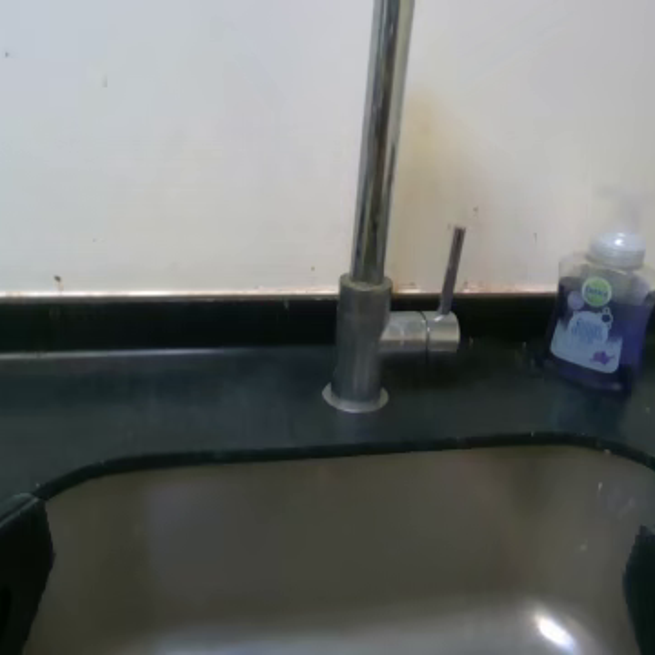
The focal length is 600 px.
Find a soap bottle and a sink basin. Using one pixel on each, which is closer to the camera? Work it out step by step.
Soap bottle: at (608, 288), depth ≈ 47.2 cm
Sink basin: at (446, 552), depth ≈ 42.8 cm
Compare the depths: 42.8 < 47.2
Closer: sink basin
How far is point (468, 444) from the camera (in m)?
0.415
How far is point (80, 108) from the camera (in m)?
0.424
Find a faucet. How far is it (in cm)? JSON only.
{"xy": [379, 333], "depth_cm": 42.1}
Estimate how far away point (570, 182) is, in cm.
52.8
